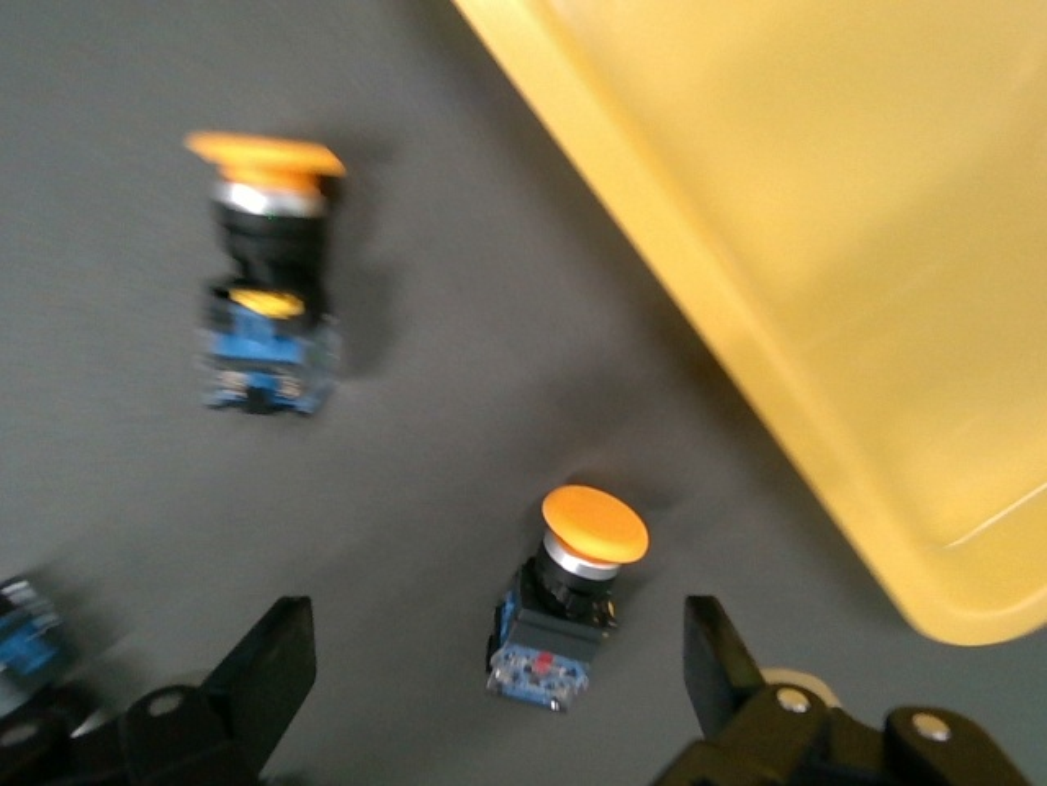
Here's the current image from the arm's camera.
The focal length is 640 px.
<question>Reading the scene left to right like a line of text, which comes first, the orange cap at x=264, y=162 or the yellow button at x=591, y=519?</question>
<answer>the orange cap</answer>
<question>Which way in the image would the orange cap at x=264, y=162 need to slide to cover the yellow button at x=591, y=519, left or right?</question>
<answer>right</answer>
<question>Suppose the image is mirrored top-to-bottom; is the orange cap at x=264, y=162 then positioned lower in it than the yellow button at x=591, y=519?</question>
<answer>yes</answer>
